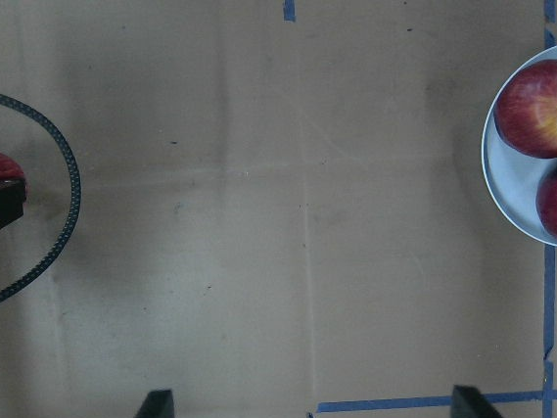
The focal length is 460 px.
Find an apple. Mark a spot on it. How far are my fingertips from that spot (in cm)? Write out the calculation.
Where the fingertips would meet: pixel (309, 398), depth: about 16.0 cm
Apple: pixel (540, 110), depth: about 35.1 cm
Ahead = object depth - fingertip depth = 35.1 - 16.0 = 19.1 cm
Right of the fingertips: about 19.3 cm
Down from the fingertips: about -15.4 cm
Total distance = sqrt(ahead^2 + right^2 + down^2) = sqrt(19.1^2 + 19.3^2 + (-15.4)^2) = 31.2 cm
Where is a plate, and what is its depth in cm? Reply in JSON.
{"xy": [512, 173], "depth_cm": 41.7}
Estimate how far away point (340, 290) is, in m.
0.440
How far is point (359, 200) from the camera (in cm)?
43.1
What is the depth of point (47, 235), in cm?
43.8
